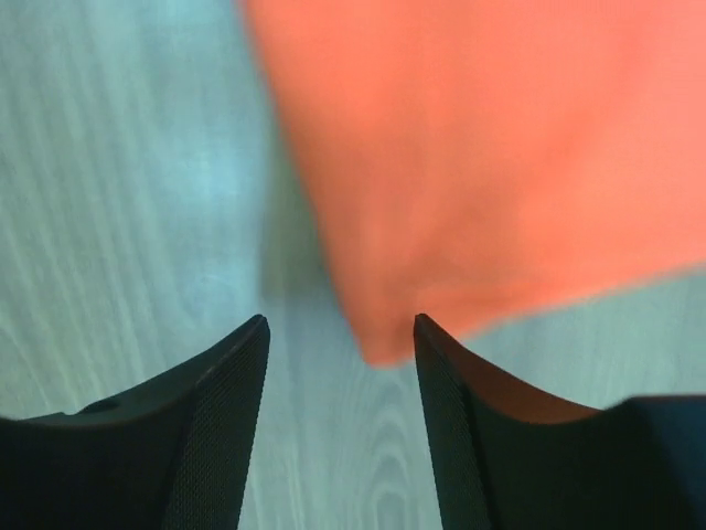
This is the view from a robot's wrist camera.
Estimate how far the fabric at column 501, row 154 sits to the left or right of the gripper tips.
Right by 5.8 cm
From the tips of the fingers, how far forward along the approach axis is the fabric?
Around 5.0 cm
